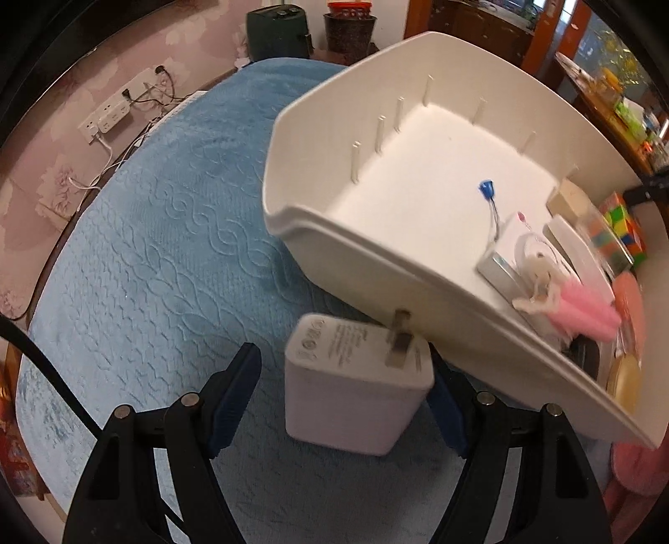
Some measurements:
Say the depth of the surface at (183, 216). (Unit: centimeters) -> 17.0 cm
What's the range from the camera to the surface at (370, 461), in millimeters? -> 119 mm
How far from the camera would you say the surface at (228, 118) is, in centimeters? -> 21.0 cm
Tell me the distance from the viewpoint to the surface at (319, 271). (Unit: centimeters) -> 11.8 cm
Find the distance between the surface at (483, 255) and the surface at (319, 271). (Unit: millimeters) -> 122 mm
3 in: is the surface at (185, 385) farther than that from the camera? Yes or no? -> Yes
